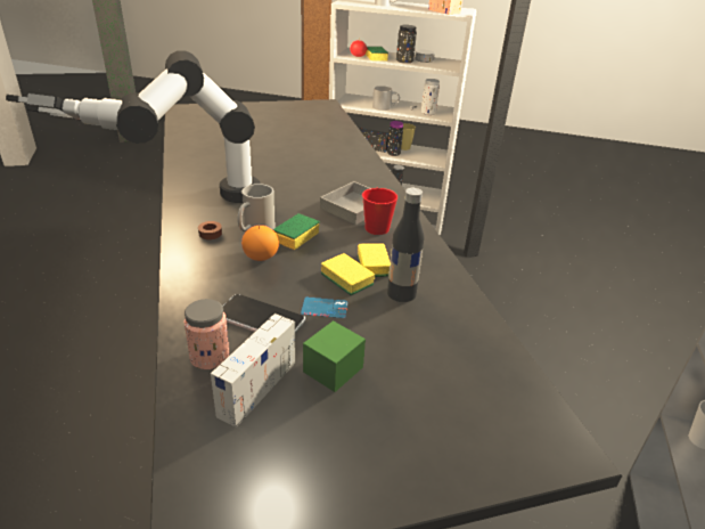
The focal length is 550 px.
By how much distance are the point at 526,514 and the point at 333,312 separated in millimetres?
962

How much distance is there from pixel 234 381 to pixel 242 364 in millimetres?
34

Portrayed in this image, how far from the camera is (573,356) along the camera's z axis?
213.1 cm

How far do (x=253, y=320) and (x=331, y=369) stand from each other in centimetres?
22.0

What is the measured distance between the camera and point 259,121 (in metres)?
1.92

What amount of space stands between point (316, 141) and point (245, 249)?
2.394ft

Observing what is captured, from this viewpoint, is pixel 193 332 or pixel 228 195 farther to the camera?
pixel 228 195

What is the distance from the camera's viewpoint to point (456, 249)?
274.7cm

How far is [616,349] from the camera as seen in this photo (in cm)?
217.6

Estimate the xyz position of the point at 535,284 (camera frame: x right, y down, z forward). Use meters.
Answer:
(0.843, 0.092, 2.523)

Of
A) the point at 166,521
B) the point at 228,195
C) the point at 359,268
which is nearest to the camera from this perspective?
the point at 166,521

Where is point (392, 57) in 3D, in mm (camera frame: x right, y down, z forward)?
(175, -908, 2409)

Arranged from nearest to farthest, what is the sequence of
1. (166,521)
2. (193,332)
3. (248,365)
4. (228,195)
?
(166,521) < (248,365) < (193,332) < (228,195)

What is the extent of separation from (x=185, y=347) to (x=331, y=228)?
496 millimetres

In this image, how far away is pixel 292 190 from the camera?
148.7 cm

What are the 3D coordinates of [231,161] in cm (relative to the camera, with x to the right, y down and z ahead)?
(-30.1, -25.7, 137.2)

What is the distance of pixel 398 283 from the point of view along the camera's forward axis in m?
1.08

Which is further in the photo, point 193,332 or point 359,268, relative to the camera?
point 359,268

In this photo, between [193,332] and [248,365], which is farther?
[193,332]

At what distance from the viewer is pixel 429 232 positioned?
1339mm

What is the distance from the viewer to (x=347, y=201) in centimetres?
144.6

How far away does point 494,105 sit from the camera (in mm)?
2274

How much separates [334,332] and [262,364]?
137mm
